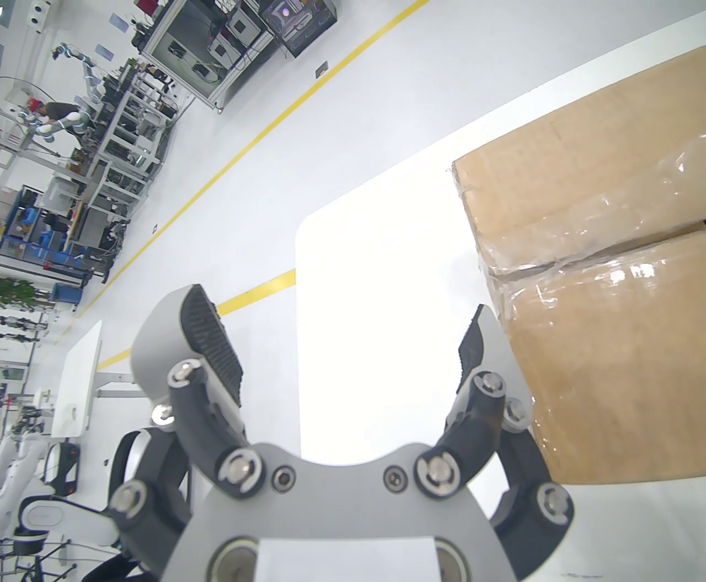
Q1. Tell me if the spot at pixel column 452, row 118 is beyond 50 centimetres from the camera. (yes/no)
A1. Yes

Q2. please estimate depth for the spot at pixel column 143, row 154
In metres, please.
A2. 3.711 metres

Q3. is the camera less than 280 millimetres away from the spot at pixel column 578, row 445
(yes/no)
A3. Yes

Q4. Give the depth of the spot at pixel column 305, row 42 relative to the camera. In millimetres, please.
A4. 2137 millimetres

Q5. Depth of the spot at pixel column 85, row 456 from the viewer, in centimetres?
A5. 272.8 centimetres

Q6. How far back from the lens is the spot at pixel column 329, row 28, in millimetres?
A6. 2054 millimetres

